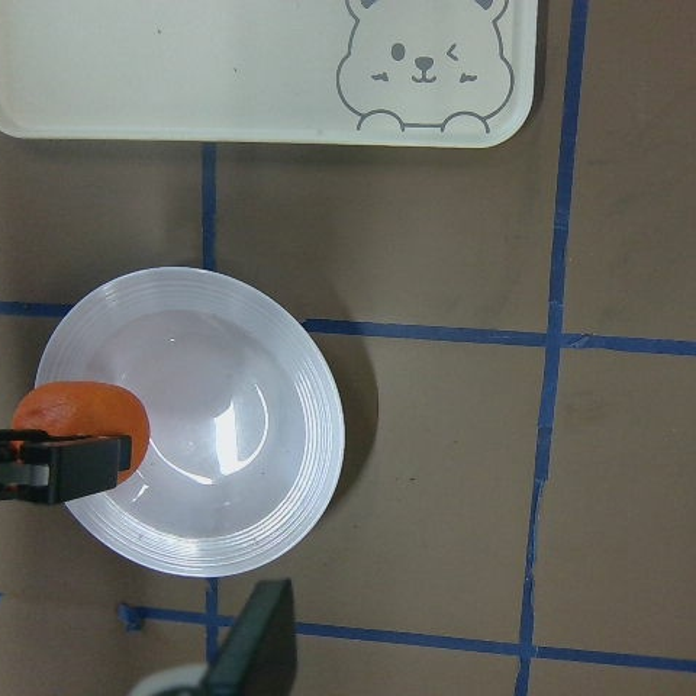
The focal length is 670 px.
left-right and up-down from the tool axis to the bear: left: 0.027 m / up: 0.210 m
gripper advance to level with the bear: 0.305 m
